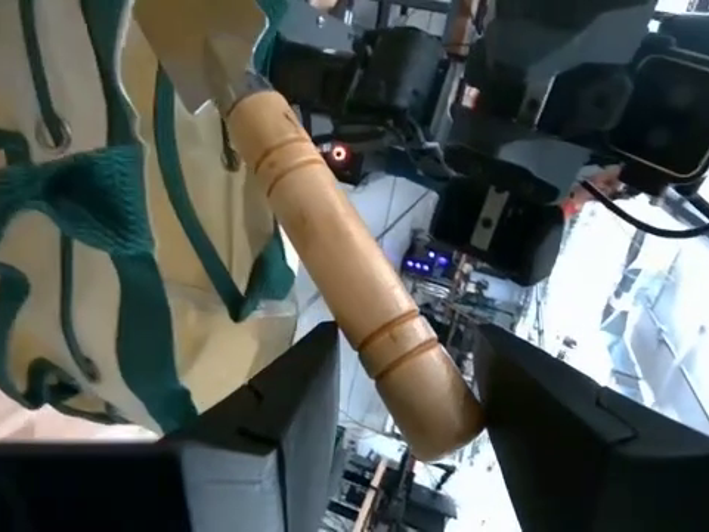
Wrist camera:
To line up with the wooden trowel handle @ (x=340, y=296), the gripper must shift left.
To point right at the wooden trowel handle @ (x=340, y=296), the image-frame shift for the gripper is up.
